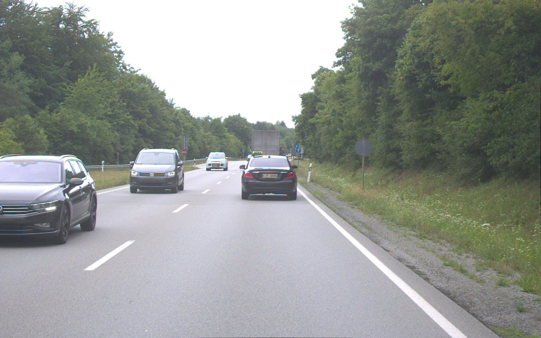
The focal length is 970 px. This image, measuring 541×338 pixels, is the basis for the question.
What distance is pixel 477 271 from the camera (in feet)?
42.8

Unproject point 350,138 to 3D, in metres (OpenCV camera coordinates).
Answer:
(5.97, -1.96, 70.41)

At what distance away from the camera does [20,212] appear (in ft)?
53.5

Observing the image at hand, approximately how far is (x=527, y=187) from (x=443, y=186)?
981 cm

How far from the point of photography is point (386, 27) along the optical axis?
4526 centimetres

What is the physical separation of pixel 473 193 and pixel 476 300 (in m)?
18.6

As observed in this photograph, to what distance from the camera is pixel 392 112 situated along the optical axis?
52196 mm

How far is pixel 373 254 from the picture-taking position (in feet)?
47.6

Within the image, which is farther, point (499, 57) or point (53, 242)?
point (499, 57)

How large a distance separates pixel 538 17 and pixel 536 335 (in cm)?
1331

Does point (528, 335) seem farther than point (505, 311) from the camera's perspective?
No

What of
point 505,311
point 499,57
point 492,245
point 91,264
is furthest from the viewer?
point 499,57

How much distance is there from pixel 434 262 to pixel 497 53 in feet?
23.7

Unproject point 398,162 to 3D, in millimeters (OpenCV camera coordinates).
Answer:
(6703, -157, 49866)

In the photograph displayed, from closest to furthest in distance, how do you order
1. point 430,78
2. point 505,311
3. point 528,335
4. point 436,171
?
point 528,335 < point 505,311 < point 430,78 < point 436,171

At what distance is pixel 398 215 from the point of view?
23686 mm

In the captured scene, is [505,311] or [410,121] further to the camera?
[410,121]

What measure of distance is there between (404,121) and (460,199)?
1952cm

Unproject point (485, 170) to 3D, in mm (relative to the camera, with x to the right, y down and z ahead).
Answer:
(6694, 155, 29747)

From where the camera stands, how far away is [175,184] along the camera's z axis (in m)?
37.6

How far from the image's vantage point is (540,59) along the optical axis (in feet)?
74.6

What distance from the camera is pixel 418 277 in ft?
38.5

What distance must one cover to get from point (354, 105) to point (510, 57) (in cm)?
4799
